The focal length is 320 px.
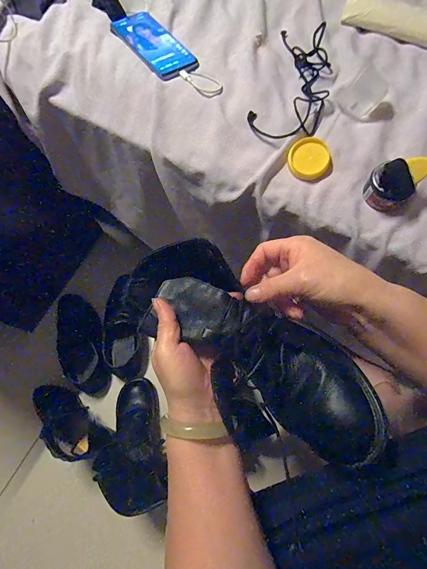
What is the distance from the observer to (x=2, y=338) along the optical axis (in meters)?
0.755

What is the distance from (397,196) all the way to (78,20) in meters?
0.579

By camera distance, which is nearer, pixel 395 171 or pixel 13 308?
pixel 395 171

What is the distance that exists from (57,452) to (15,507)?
187 millimetres

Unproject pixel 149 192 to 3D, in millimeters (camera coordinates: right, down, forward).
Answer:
(-117, -169, 583)

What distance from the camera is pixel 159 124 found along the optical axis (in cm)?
48.6

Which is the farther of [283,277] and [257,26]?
[257,26]

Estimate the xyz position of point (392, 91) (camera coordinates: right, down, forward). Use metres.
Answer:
(0.263, -0.285, 0.468)

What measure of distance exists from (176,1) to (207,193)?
0.358 meters

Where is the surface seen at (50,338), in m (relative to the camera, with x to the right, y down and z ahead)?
(-0.421, 0.140, 0.819)

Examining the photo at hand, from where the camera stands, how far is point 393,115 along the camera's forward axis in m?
0.458

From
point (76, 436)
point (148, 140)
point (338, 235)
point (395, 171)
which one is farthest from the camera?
point (76, 436)

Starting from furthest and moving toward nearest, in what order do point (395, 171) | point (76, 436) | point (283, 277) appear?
point (76, 436), point (395, 171), point (283, 277)

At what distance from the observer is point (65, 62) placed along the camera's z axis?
50.6cm

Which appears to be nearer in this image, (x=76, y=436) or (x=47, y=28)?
(x=47, y=28)

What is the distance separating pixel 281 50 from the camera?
511 mm

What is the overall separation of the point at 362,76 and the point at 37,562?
1.113 meters

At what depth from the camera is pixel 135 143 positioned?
502 mm

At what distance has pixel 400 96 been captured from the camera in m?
0.466

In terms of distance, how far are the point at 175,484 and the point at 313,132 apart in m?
0.464

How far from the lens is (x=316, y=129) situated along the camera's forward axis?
452 mm

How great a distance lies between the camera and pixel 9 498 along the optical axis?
69.9cm

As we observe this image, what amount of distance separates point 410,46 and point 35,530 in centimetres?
118.5
